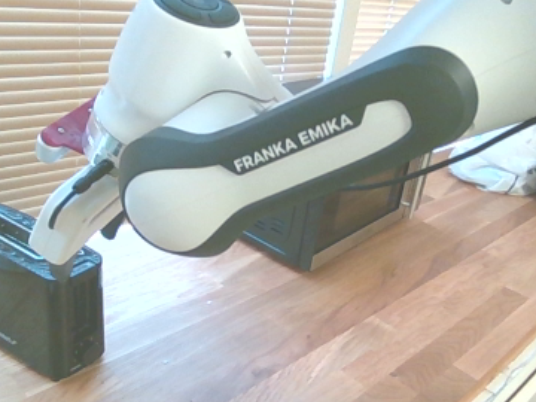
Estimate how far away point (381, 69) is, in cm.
33.0
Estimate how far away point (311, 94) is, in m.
0.356
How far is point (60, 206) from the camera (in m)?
0.485
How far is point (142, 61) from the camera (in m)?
0.449
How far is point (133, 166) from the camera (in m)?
0.403
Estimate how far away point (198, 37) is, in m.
0.435
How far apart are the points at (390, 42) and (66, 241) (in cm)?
32.8
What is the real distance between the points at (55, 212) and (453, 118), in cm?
32.7
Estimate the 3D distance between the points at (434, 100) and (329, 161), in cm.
7.1
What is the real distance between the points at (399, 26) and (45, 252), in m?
0.362
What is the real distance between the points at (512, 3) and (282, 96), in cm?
20.6
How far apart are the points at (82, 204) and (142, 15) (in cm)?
16.7
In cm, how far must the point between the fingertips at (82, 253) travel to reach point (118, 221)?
5.4
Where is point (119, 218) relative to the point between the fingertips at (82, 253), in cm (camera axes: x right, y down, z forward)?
4.1, -4.0, 0.3
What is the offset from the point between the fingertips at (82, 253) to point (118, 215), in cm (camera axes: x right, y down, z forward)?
4.0, -4.4, 0.2
